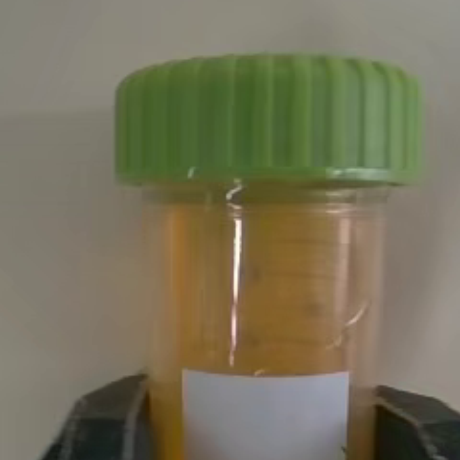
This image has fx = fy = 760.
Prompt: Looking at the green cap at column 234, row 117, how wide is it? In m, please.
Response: The green cap at column 234, row 117: about 0.012 m.

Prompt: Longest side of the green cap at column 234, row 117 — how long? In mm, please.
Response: It measures roughly 33 mm.

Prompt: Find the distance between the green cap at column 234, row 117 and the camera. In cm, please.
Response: Close to 7.5 cm.

